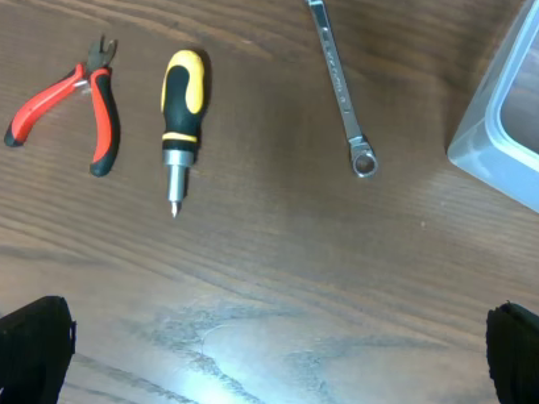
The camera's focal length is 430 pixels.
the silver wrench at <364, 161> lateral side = Right
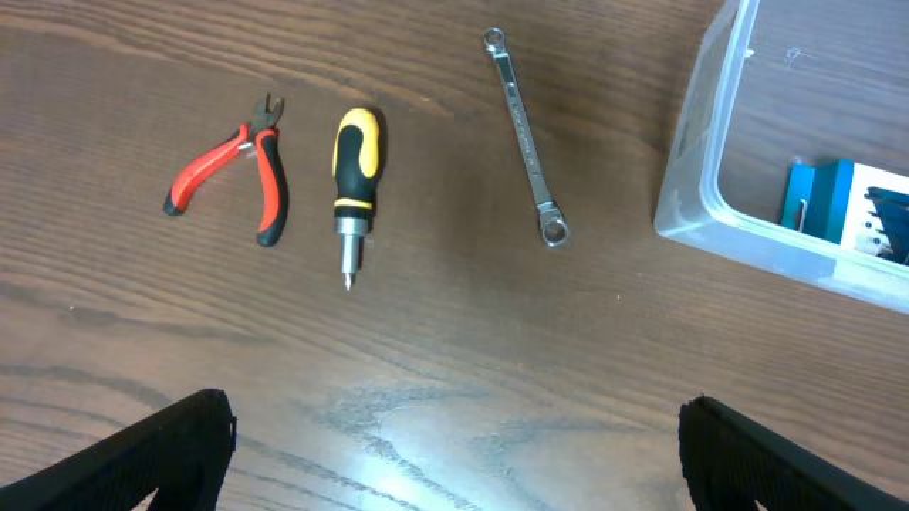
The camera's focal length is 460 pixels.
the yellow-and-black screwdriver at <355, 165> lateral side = Left
